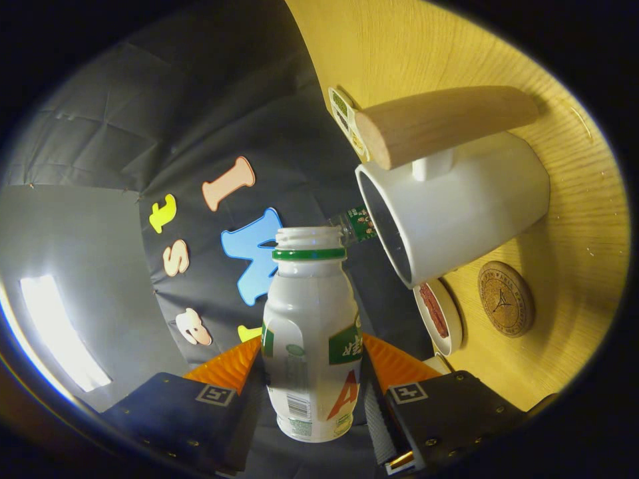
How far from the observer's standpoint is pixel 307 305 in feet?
0.298

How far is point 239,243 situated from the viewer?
863mm

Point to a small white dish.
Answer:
(439,316)

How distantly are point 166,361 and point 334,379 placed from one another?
1.605 meters

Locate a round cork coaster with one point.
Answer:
[506,298]

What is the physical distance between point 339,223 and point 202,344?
1.044m

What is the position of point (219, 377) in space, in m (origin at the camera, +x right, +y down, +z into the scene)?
(-0.046, 0.072, 0.073)

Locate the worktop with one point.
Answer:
(562, 232)

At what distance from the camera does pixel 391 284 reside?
0.698m

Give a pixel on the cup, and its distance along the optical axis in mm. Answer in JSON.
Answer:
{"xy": [455, 206], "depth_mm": 74}

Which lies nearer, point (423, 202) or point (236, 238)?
point (423, 202)

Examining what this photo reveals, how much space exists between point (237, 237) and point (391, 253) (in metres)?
0.828

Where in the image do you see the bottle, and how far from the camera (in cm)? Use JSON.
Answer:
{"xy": [310, 339], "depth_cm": 8.7}

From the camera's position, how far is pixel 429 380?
0.204 ft

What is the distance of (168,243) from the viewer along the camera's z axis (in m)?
0.973

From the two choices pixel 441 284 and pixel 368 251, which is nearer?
pixel 441 284

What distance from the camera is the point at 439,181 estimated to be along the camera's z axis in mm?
75

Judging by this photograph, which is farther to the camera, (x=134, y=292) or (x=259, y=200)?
(x=134, y=292)

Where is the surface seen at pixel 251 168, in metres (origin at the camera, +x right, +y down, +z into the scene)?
(-0.295, -0.357, 0.875)

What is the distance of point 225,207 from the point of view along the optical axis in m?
0.890

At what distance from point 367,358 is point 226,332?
0.961m

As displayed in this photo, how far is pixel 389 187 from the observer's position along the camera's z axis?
81 mm
